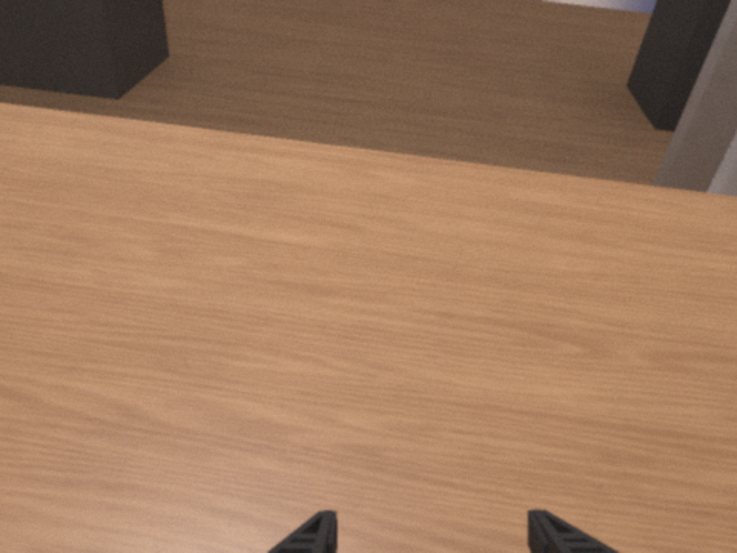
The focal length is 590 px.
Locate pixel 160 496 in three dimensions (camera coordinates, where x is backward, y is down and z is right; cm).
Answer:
(-18.4, 6.8, -6.4)

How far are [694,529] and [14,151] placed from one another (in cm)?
37.7

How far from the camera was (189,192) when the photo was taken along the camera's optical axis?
0.324 m

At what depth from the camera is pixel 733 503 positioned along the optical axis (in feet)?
0.656

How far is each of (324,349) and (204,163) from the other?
6.56 inches

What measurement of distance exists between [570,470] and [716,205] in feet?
0.792

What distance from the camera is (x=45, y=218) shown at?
0.963 feet

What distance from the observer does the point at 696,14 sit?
2217mm

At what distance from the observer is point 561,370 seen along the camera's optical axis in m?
0.242

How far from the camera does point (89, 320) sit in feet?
0.792

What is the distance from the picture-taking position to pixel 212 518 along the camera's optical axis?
0.591 feet

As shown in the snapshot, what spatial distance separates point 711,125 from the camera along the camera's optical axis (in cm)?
122.1

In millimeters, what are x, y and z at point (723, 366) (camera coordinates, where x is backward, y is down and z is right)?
(-252, 38, 150)

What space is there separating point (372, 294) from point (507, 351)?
0.211 feet

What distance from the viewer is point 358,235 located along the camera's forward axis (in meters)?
0.305

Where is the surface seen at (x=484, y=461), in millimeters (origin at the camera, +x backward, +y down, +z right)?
(-204, 64, 40)
